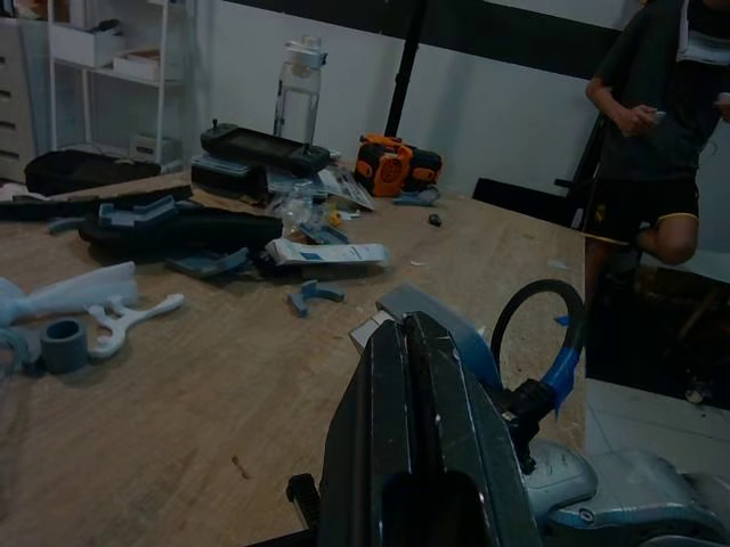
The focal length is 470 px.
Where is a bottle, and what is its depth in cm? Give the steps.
Pixel: (300, 80)
Opposite edges: (278, 85), (320, 91)
Span in pixels = sqrt((320 - 278)^2 + (91 - 85)^2) = 42 px
True span ≈ 7.4 cm
Depth = focal length * true span / span in pixels = 470 * 7.4 / 42 = 82.8 cm
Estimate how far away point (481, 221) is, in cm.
88.5
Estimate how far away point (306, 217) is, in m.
0.616
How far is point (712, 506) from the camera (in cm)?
22.1
